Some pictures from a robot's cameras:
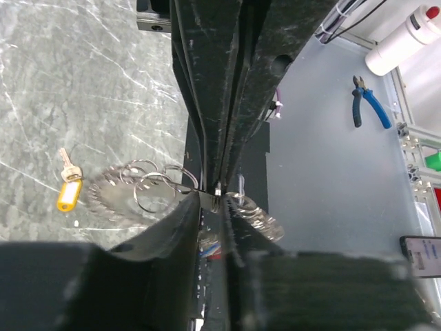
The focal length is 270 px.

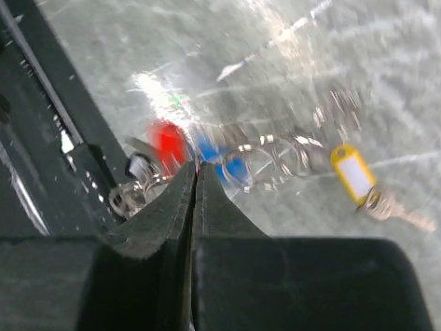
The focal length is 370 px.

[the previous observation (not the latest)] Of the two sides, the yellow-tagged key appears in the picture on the left.
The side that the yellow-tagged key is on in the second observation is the right.
